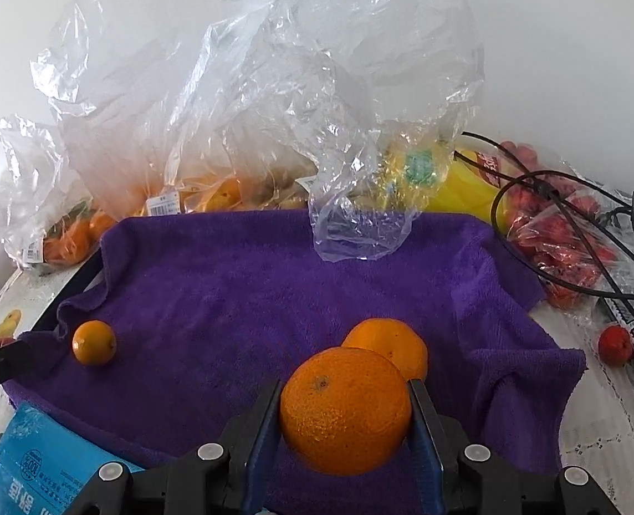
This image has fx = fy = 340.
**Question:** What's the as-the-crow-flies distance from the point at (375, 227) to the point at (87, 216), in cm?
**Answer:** 34.8 centimeters

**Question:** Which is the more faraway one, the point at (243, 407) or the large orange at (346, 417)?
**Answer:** the point at (243, 407)

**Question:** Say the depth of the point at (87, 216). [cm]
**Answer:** 34.7 centimeters

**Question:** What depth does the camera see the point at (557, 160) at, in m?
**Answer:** 0.279 meters

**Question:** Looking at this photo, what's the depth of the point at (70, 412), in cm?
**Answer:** 17.0 centimeters

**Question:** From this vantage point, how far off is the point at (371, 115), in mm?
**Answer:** 143 millimeters

